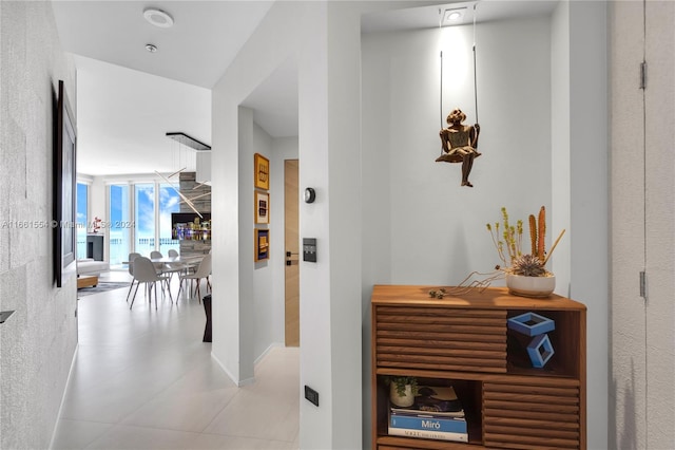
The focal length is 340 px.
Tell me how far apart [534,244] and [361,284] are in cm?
88

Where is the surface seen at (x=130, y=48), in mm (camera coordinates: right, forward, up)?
(-1689, 2732, 1440)

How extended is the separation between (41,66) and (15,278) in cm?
122

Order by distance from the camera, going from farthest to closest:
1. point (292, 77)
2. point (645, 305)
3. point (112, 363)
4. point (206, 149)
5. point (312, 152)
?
point (206, 149) → point (112, 363) → point (292, 77) → point (312, 152) → point (645, 305)

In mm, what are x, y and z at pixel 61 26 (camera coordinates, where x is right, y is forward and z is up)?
(-2010, 2443, 1441)

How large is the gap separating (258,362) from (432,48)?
10.2ft

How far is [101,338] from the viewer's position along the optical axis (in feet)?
13.4

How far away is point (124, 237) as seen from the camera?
10.5 m

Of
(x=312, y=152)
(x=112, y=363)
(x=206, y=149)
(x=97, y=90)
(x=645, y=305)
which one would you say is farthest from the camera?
(x=206, y=149)

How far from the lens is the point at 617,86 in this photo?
1520 mm

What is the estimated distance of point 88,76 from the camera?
11.7 feet

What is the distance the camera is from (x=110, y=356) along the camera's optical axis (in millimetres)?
3510

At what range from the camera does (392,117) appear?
1.94 metres

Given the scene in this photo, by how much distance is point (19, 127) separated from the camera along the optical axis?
142cm

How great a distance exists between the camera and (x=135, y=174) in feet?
34.1

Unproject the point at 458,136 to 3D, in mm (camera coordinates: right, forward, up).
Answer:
(606, 1683, 442)

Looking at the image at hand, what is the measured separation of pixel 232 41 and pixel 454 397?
2.89 m

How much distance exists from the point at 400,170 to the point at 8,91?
1.77 m

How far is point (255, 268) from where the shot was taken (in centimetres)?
333

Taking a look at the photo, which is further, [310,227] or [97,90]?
[97,90]

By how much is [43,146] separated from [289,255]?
238 cm

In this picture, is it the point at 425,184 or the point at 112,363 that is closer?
the point at 425,184
